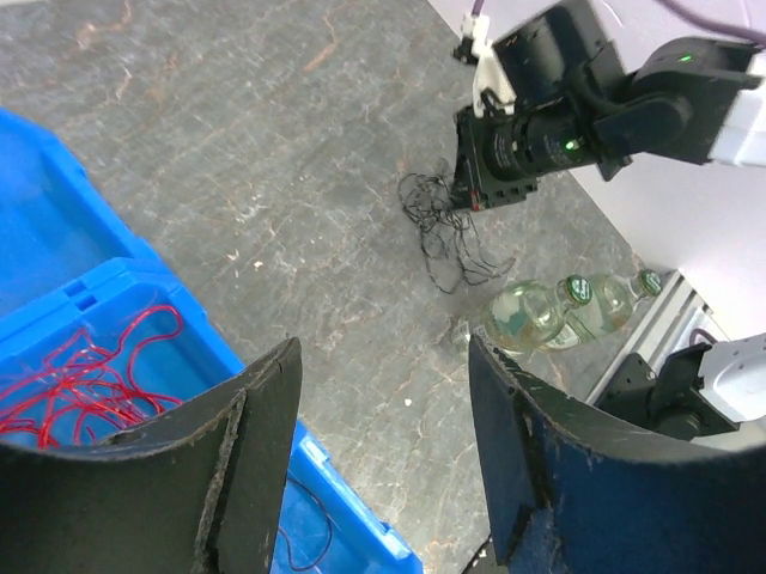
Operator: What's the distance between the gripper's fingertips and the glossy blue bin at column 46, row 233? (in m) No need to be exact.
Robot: 0.38
